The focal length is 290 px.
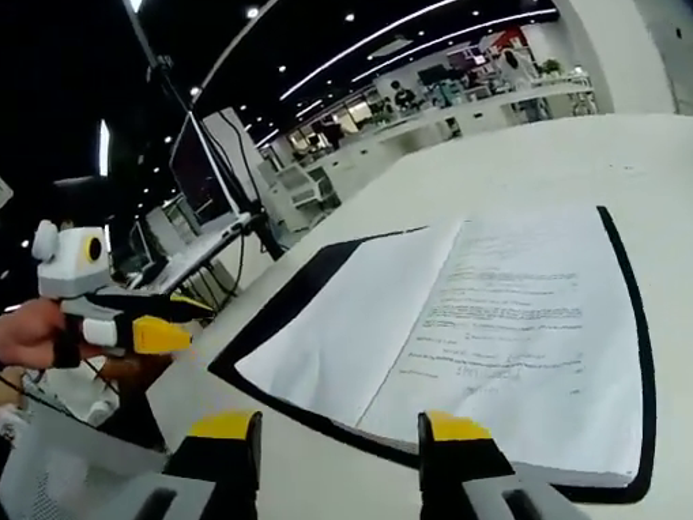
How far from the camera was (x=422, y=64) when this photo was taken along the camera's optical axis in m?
4.80

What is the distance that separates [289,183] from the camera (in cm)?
336.8

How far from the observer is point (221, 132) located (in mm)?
4139

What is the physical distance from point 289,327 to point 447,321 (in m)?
0.20

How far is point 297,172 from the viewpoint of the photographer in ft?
10.56

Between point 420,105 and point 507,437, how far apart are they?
6.01m

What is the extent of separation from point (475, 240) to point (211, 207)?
21.48 inches

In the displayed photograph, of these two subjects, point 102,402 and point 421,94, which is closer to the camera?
point 102,402

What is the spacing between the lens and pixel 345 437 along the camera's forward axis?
0.18 metres

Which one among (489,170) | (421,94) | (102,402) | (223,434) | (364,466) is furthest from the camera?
(421,94)

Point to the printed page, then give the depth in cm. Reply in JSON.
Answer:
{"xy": [522, 327], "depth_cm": 17.8}

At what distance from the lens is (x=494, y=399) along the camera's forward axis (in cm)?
14.2

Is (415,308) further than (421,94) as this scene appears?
No

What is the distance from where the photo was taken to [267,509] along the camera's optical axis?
14.1cm

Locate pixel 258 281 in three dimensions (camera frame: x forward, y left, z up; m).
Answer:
(0.596, 0.189, -0.043)

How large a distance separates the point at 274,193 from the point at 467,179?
3.35m

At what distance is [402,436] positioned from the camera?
151mm

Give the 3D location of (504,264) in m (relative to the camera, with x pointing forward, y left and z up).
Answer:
(0.248, -0.152, -0.001)
